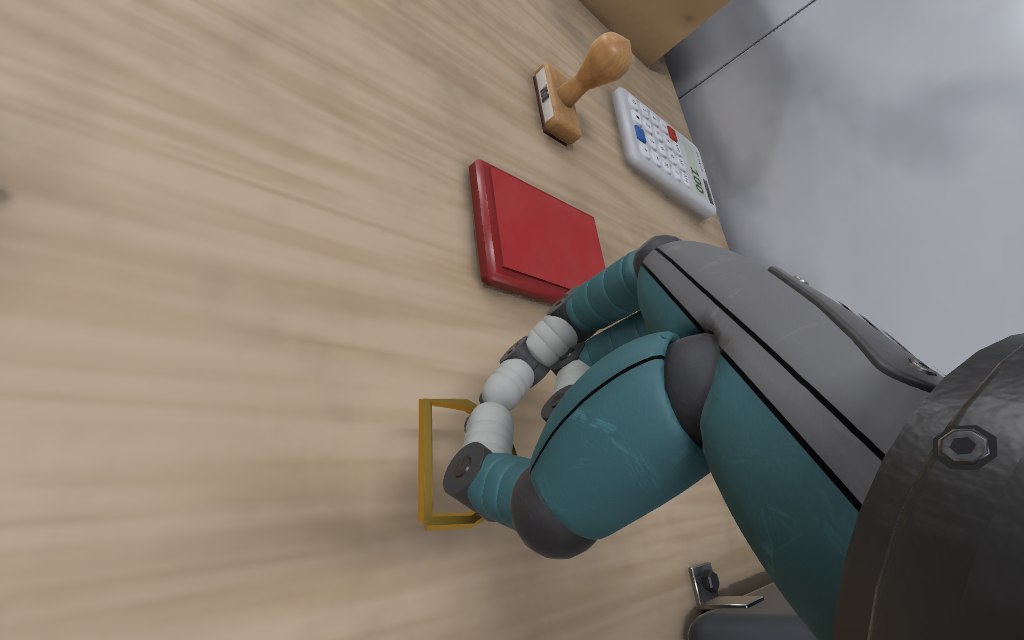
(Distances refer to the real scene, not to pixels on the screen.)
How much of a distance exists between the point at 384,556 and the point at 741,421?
0.500 ft

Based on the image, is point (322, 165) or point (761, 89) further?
point (761, 89)

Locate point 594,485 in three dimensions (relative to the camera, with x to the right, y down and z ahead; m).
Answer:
(0.014, 0.027, 0.082)

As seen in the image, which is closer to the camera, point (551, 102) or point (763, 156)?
point (551, 102)

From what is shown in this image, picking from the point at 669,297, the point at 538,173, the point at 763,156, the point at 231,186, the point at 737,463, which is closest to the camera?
the point at 737,463

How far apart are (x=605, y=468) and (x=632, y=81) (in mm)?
585

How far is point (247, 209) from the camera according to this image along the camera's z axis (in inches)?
7.42

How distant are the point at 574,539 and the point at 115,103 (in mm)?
203

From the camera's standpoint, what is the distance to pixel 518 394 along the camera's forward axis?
14.4 cm

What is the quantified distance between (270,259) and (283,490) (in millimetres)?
84

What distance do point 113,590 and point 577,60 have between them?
1.643 feet

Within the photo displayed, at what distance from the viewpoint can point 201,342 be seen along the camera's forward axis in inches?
6.33

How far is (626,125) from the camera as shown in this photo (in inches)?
18.61

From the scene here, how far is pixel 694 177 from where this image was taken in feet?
1.748

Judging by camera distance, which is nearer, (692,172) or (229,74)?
(229,74)

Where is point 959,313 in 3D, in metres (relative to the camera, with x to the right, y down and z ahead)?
(0.396, -0.006, 0.437)

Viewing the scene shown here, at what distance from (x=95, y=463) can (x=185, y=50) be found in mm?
159

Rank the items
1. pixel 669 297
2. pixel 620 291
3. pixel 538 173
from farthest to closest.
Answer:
pixel 538 173 > pixel 620 291 > pixel 669 297

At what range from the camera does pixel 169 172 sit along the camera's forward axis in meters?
0.174

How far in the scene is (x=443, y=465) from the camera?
0.206m

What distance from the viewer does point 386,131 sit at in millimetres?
257

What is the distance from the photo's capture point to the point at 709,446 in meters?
0.068

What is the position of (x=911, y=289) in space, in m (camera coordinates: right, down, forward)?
(0.376, -0.029, 0.466)
